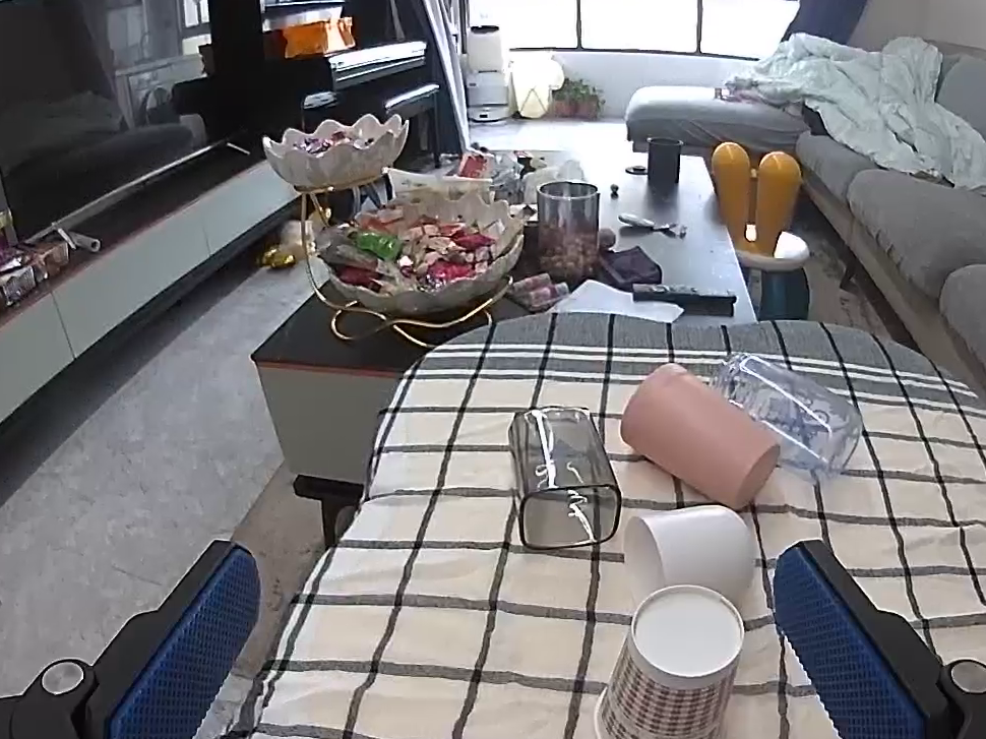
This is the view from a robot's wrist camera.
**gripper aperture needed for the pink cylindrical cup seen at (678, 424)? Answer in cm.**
6.6

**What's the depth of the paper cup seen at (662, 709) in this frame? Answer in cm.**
24.1

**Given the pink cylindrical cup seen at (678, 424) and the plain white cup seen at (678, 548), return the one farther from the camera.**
pink cylindrical cup

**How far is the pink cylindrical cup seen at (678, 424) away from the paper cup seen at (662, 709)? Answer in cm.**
23.1

